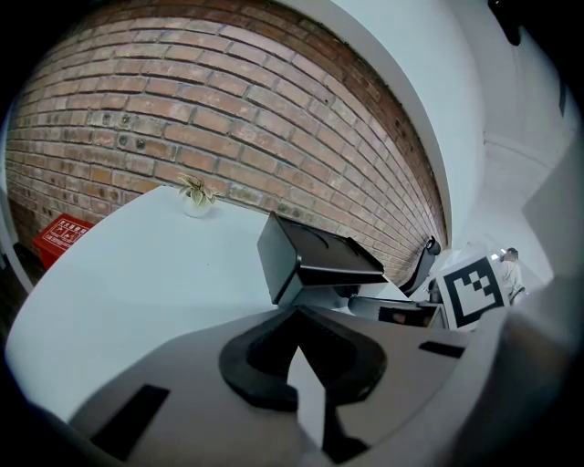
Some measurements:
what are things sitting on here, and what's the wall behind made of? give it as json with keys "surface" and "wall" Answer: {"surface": "white table", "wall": "brick"}
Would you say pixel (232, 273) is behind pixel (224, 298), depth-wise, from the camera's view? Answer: Yes
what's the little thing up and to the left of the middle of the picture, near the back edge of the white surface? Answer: a small potted plant
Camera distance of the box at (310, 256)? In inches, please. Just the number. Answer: 7.2
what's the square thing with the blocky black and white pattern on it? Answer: it's a fiducial marker, like an aruco tag.
